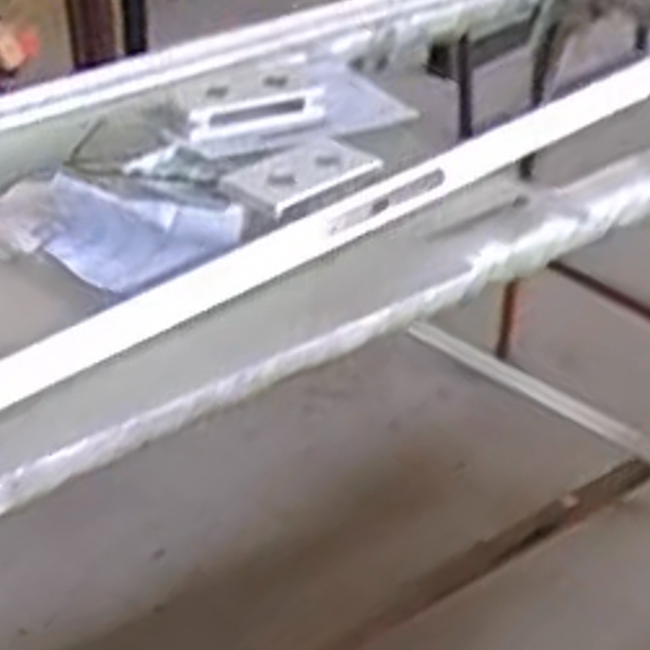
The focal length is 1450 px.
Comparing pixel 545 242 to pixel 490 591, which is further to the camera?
pixel 490 591

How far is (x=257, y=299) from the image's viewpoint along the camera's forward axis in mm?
1492

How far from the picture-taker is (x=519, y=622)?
218.9 centimetres

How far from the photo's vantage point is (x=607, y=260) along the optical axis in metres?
2.203

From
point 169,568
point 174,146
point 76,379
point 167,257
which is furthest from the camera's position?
point 169,568

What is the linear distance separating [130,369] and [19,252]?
28.2cm

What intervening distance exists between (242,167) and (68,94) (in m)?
0.293

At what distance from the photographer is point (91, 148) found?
1878mm

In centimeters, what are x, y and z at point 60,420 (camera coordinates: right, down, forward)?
(-24.5, 8.8, 133.2)

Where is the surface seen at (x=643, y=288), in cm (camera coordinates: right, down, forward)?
(47.3, -5.1, 225.0)

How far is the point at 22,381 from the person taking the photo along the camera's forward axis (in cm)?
133.0

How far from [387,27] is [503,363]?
85.4cm

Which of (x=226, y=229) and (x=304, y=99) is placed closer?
(x=226, y=229)

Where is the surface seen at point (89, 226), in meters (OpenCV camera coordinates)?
(-0.257, -0.108, 1.587)

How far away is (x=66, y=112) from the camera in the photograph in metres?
1.921

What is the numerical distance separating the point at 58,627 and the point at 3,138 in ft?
2.956

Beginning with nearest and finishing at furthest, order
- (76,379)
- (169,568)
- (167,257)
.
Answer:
(76,379)
(167,257)
(169,568)

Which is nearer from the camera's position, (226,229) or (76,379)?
(76,379)

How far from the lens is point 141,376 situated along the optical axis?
1.387 meters

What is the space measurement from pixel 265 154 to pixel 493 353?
120.2 cm

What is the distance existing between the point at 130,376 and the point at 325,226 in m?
0.335

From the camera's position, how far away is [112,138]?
1881 millimetres

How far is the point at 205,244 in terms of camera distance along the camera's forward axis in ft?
5.174
